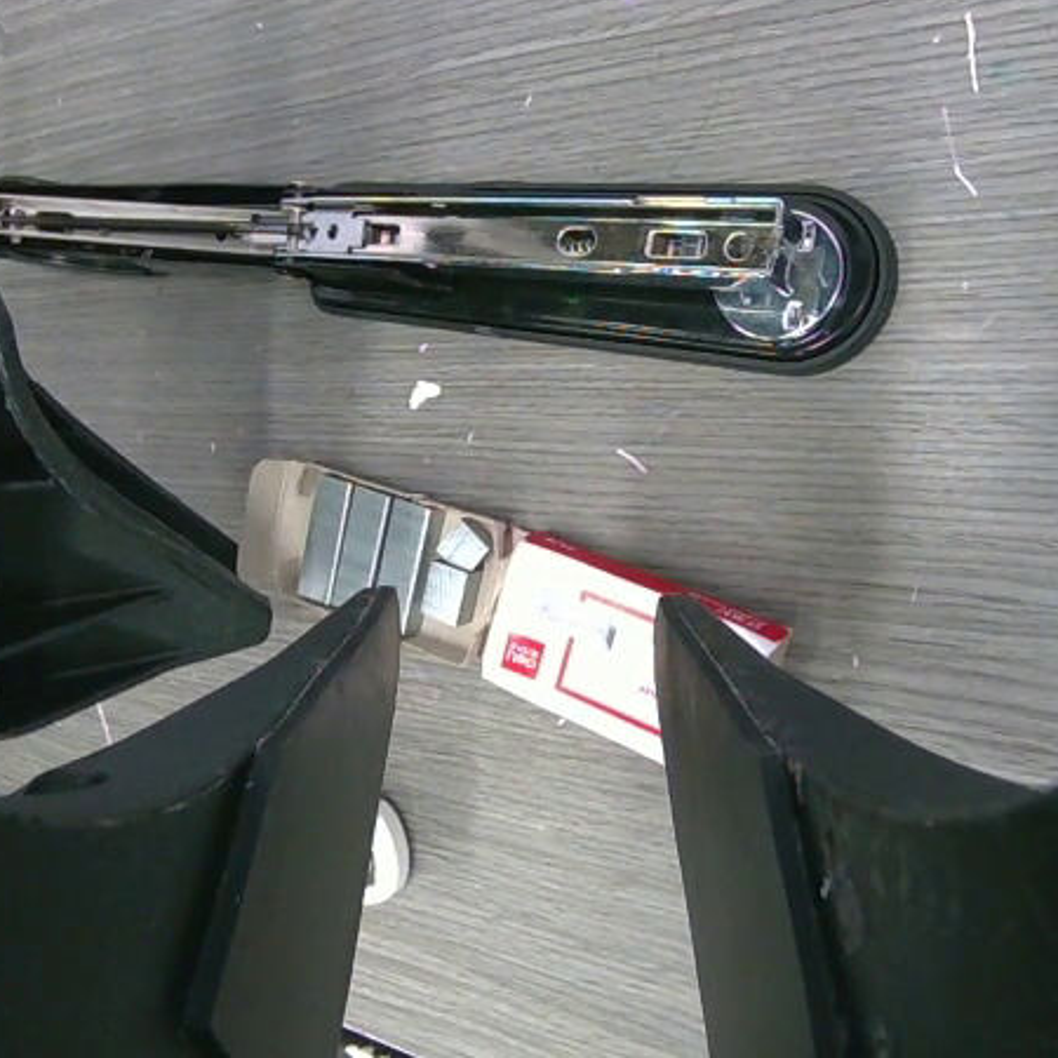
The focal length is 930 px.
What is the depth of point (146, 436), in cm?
31.0
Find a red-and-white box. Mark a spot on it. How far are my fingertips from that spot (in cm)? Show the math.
Where the fingertips would meet: at (523, 615), depth ~ 14.9 cm
Red-and-white box: at (567, 647), depth ~ 22.5 cm
Forward = object depth - fingertip depth = 22.5 - 14.9 = 7.6 cm
Right of the fingertips ~ 1.0 cm
Down from the fingertips ~ 1.7 cm
Straight-line distance = sqrt(forward**2 + right**2 + down**2) = sqrt(7.6**2 + 1.0**2 + 1.7**2) = 7.9 cm
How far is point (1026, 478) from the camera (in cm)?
18.9
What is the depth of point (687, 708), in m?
0.117
